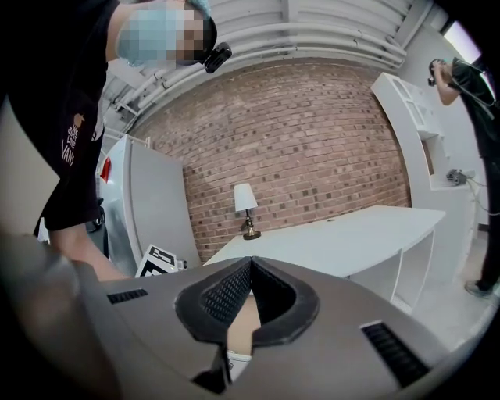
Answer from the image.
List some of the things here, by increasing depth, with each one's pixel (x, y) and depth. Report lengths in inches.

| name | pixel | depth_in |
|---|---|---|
| black and white marker board | [156, 261] | 5.8 |
| white table lamp | [245, 200] | 31.0 |

